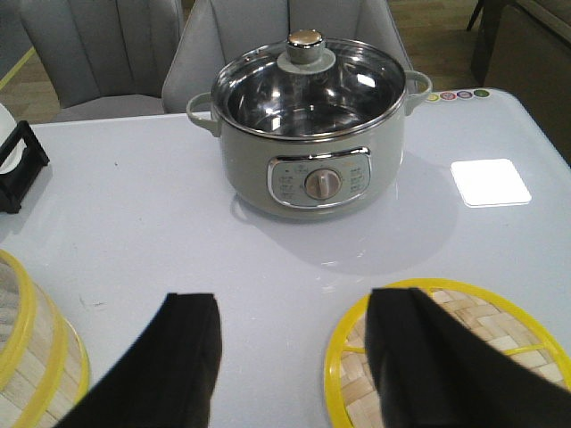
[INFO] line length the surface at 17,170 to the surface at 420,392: 71 cm
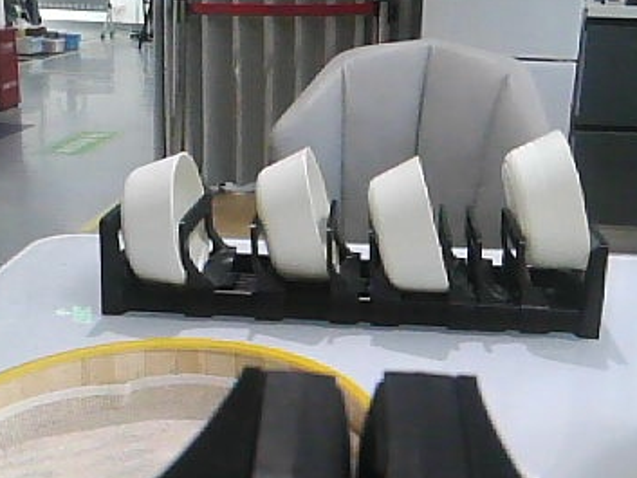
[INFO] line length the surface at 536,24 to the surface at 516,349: 260 cm
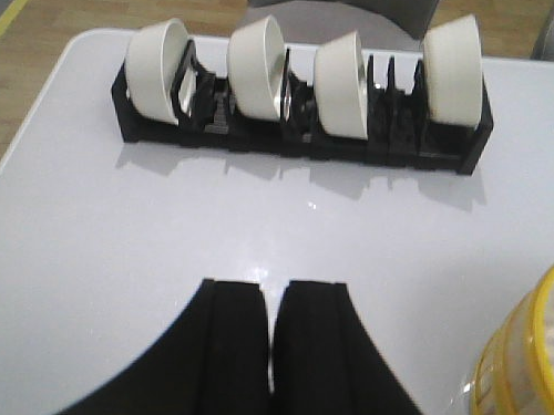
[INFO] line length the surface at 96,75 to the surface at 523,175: 53 cm
